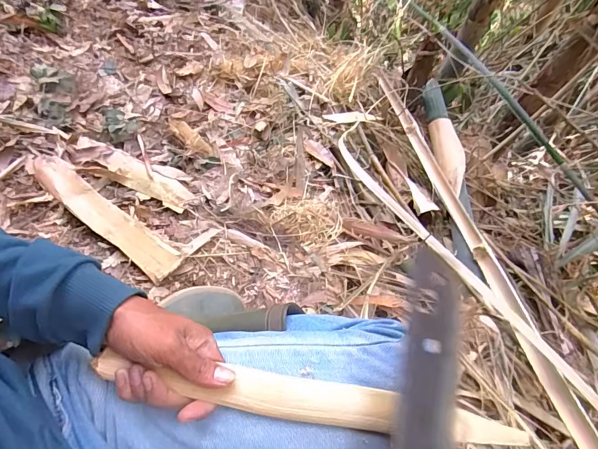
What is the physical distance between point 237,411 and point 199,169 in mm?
680

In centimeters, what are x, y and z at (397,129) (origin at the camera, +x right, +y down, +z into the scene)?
(32.6, -31.4, 127.3)

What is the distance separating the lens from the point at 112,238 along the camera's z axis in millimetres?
700

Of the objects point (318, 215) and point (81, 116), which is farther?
point (81, 116)

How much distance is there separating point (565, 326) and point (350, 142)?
0.80 m

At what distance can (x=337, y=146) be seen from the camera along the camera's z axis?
1.02m

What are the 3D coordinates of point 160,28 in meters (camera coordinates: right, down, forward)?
(-0.446, -0.629, 1.215)

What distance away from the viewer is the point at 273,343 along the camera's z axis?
1.190 ft

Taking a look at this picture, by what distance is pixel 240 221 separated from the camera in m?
0.79

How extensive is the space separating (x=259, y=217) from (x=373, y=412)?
1.796 feet

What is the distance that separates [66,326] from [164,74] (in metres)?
0.95

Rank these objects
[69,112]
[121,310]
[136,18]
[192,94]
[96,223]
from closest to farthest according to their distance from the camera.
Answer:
1. [121,310]
2. [96,223]
3. [69,112]
4. [192,94]
5. [136,18]

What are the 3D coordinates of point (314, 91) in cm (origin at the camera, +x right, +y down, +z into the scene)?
(4.5, -40.3, 115.7)

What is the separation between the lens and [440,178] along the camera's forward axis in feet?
3.59

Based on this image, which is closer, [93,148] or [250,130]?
[93,148]

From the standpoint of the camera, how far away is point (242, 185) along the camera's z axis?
0.89 meters

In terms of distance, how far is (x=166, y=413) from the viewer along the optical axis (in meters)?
0.33

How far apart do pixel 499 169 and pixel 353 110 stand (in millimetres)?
790

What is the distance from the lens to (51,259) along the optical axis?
0.32 m

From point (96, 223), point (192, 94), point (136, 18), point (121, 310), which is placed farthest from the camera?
point (136, 18)

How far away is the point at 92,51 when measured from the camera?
1099mm

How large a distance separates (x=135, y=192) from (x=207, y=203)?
0.523 feet

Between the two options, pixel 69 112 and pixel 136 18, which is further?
pixel 136 18
